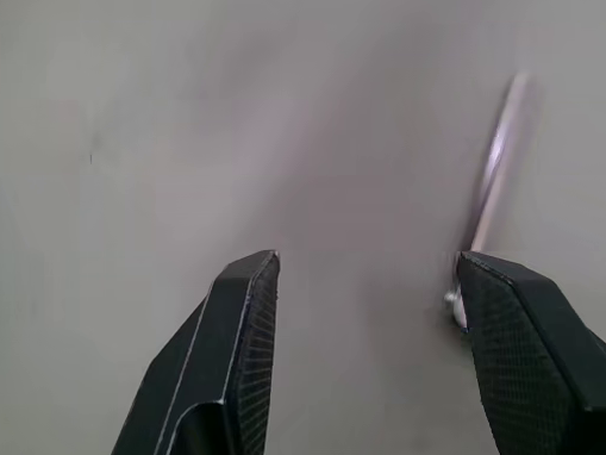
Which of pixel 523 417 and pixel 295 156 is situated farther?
pixel 295 156

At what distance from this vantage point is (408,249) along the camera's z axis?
0.381 feet

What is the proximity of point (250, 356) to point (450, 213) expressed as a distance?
0.069 meters

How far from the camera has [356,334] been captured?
0.109 meters

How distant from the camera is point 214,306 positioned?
7.2 centimetres

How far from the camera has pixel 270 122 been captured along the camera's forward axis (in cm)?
13.4

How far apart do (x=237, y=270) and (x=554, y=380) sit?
52mm

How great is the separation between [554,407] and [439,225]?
2.39 inches

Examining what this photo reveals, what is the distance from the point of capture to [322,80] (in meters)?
0.134

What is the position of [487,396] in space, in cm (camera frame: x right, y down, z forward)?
(3.2, 3.0, 8.1)

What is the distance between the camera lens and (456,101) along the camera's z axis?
4.87 inches

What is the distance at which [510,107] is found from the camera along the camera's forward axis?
12.1cm

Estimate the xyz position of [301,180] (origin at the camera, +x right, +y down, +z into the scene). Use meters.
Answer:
(0.000, -0.013, 0.127)

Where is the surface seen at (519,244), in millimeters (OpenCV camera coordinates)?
(52, 4, 112)

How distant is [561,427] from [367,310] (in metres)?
0.055

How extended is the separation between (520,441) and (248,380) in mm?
42

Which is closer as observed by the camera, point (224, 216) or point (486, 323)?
point (486, 323)

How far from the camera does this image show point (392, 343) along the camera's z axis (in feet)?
0.352

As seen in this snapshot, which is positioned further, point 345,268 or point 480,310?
point 345,268

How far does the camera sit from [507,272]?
80 mm
